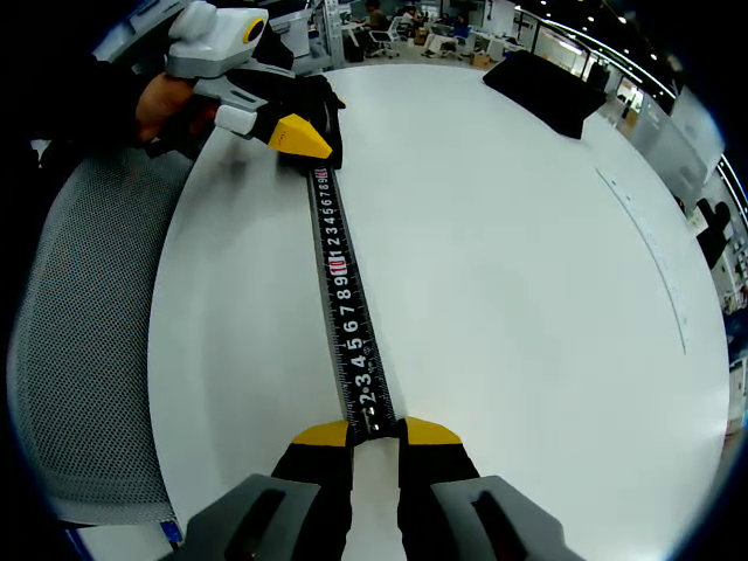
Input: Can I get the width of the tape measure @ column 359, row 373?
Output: 0.024 meters
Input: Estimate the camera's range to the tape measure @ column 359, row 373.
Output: 0.118 meters
